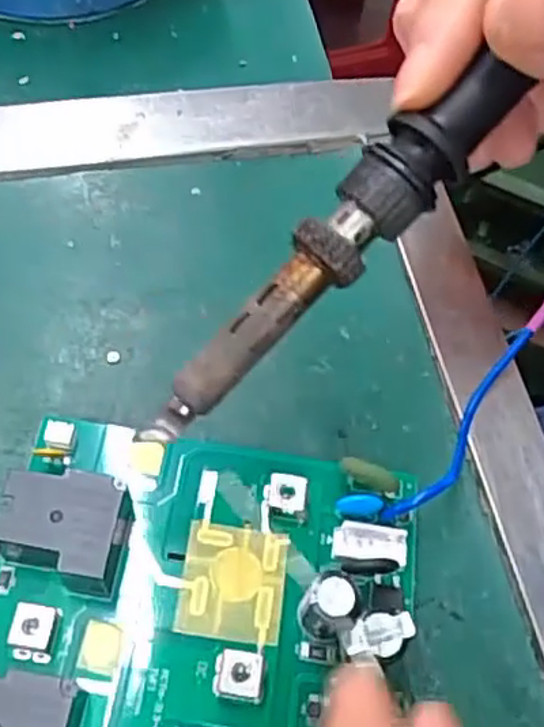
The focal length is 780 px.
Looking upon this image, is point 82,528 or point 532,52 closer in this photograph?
point 532,52

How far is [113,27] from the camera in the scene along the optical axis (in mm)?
315

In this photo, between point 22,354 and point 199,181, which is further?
point 199,181

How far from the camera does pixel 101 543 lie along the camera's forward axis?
0.660ft

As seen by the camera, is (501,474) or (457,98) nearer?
(457,98)

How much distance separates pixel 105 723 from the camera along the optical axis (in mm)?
201

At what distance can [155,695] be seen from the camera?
0.205 metres

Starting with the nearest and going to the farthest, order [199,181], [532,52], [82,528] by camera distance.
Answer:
[532,52], [82,528], [199,181]

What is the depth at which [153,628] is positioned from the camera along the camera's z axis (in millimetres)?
211

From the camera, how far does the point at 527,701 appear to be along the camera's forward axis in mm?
219

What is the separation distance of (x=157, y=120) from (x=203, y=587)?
17.0 cm

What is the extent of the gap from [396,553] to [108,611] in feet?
0.261

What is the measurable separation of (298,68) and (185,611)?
212 mm

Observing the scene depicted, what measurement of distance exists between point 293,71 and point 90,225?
0.107 meters

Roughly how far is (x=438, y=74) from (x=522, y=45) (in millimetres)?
18

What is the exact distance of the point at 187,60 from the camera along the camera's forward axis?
311mm

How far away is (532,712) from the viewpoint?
8.56 inches

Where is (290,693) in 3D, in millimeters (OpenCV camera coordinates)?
(4, 84, 208)

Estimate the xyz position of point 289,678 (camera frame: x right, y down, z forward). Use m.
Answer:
(0.004, 0.081, 0.210)

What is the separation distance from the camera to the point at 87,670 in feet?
0.675

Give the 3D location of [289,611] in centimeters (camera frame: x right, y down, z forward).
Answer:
(0.4, 6.6, 21.7)

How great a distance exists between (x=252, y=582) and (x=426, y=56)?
0.466 feet

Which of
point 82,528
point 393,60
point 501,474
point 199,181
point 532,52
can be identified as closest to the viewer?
point 532,52
